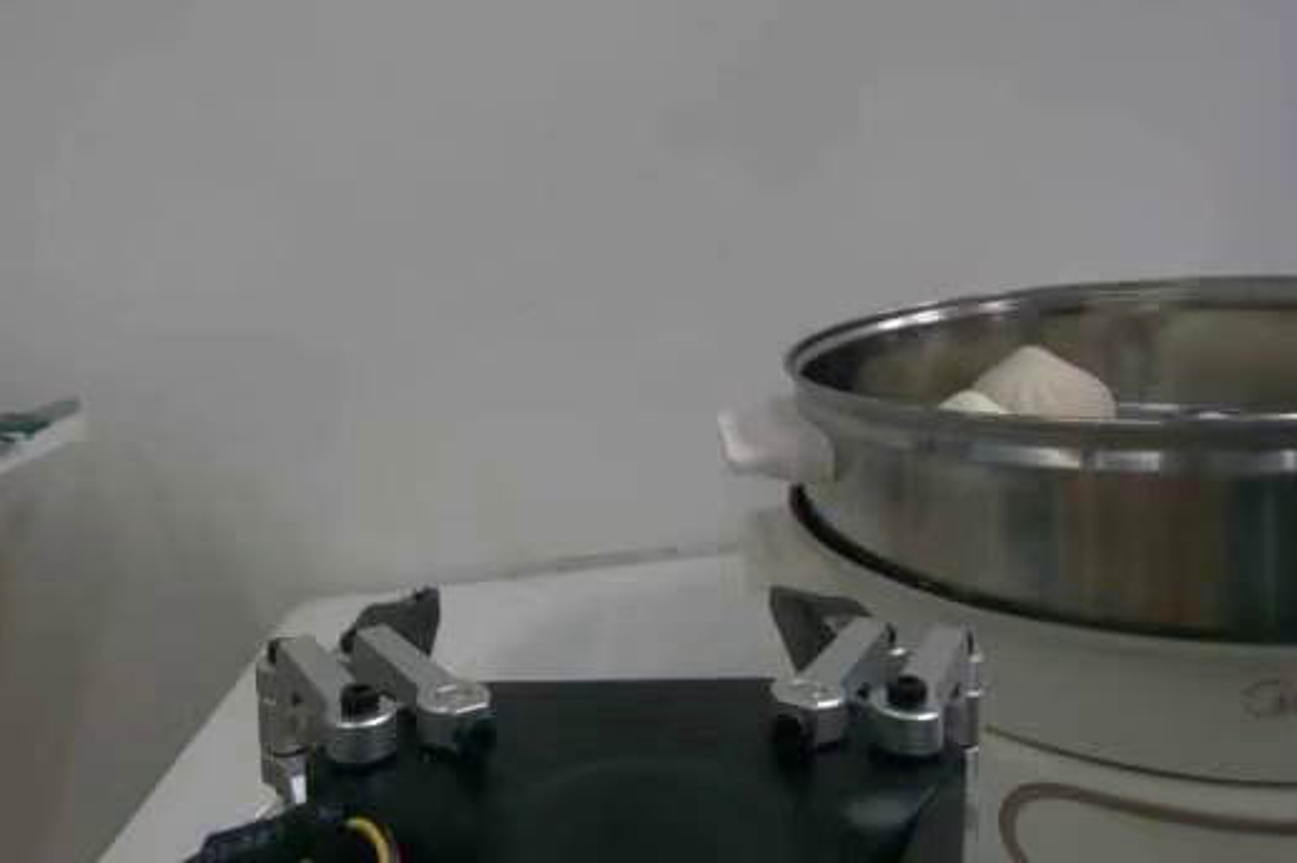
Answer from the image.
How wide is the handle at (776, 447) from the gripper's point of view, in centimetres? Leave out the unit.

4.9

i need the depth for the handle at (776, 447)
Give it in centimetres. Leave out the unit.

36.3

